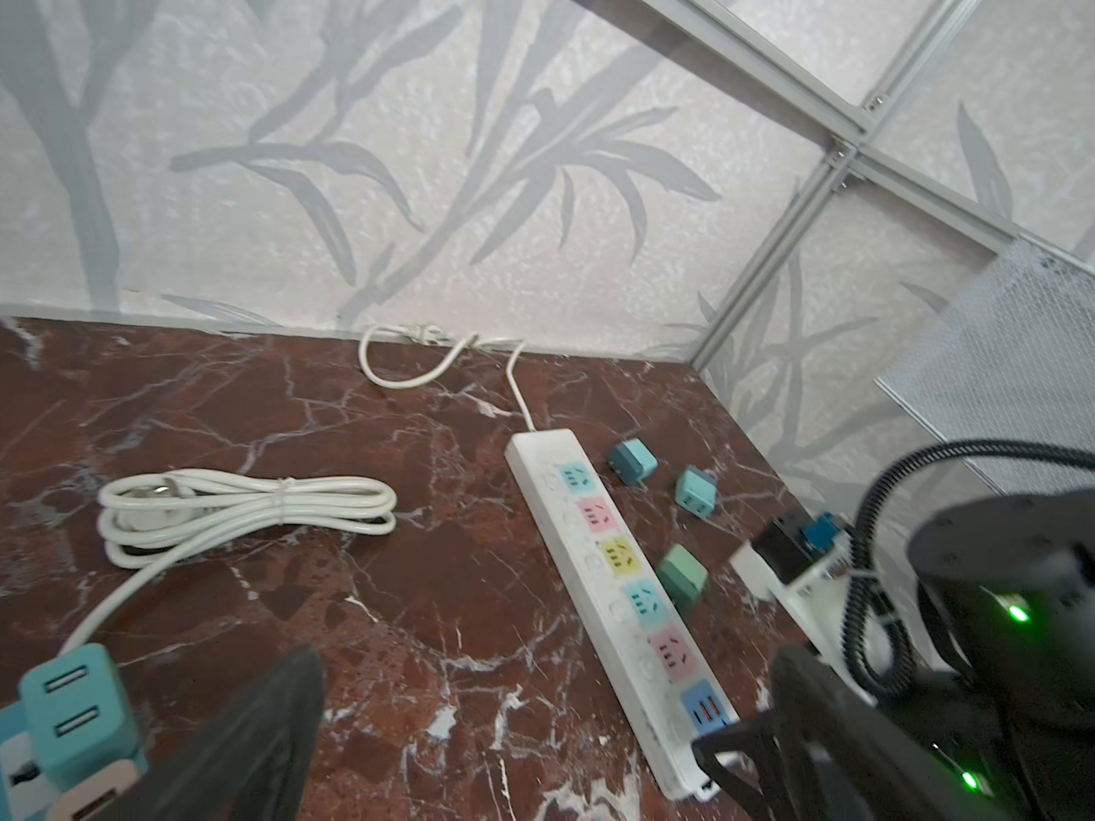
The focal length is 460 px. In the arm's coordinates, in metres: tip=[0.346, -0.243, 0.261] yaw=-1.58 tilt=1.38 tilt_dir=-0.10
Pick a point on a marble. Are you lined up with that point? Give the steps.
Marble: at (473, 722)
Spot straight below the gripper: below the picture
Error right in the picture ≈ 0.060 m
Error up in the picture ≈ 0.078 m
Picture right, in the arm's axes = (cos(yaw), sin(yaw)) = (cos(-1.58), sin(-1.58)) = (-0.009, -1.000)
Picture up, in the arm's axes = (-sin(yaw), cos(yaw)) = (1.000, -0.009)
Move = error right * picture right + error up * picture up = 0.060 * (-0.009, -1.000) + 0.078 * (1.000, -0.009) = (0.077, -0.061) m
New position = tip + move = (0.346, -0.243) + (0.077, -0.061) = (0.423, -0.304) m
Length of the move = sqrt(0.077^2 + (-0.061)^2) = 0.098 m
Lined up (within 0.02 m)? 0.098 >= 0.02, so no
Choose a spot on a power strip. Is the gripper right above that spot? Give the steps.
Power strip: at (660, 676)
Spot straight below the gripper: below the picture
Error right in the picture ≈ 0.196 m
Error up in the picture ≈ 0.113 m
Picture right, in the arm's axes = (cos(yaw), sin(yaw)) = (cos(-1.58), sin(-1.58)) = (-0.009, -1.000)
Picture up, in the arm's axes = (-sin(yaw), cos(yaw)) = (1.000, -0.009)
Move = error right * picture right + error up * picture up = 0.196 * (-0.009, -1.000) + 0.113 * (1.000, -0.009) = (0.111, -0.197) m
New position = tip + move = (0.346, -0.243) + (0.111, -0.197) = (0.457, -0.440) m
Length of the move = sqrt(0.111^2 + (-0.197)^2) = 0.226 m
Lined up (within 0.02 m)? 0.226 >= 0.02, so no
